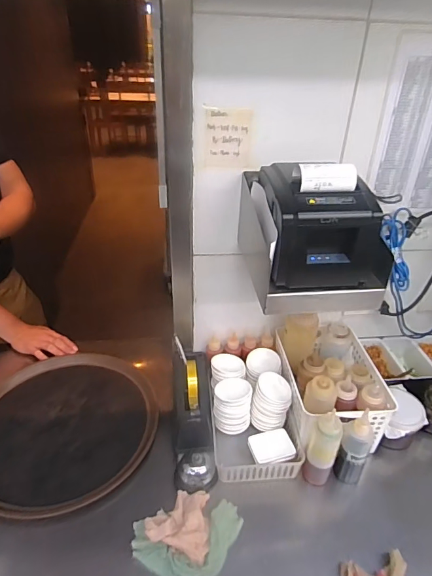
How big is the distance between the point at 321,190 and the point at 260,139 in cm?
20.3

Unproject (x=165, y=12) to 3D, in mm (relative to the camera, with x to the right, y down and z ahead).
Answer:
(-72, -395, 566)

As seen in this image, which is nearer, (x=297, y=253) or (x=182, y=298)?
(x=297, y=253)

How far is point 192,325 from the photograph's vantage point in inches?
35.27

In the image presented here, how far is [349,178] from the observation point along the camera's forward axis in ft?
1.801

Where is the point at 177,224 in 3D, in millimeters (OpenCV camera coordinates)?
(-73, -121, 755)

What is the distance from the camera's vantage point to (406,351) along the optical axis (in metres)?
0.967

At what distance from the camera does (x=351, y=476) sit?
750mm

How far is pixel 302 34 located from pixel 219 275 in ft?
1.475

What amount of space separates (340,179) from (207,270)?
35.8 cm

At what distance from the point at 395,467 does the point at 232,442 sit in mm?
349

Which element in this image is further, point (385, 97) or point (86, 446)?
point (86, 446)

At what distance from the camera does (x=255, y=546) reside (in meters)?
0.651

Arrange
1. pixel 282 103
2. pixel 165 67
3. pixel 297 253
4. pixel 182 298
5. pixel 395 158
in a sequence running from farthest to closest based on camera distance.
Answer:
pixel 182 298, pixel 395 158, pixel 282 103, pixel 165 67, pixel 297 253

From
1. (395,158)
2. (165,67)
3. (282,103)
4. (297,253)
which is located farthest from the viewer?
(395,158)

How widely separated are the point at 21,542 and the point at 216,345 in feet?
1.649

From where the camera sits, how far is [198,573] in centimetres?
59.6

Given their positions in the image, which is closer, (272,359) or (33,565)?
(33,565)

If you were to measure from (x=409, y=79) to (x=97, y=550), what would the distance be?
938mm

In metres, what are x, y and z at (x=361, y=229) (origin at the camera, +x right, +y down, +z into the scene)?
(0.197, -0.079, 0.532)

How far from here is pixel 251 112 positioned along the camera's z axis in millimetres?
667

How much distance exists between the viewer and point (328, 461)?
0.698m

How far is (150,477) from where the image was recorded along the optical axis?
740 millimetres
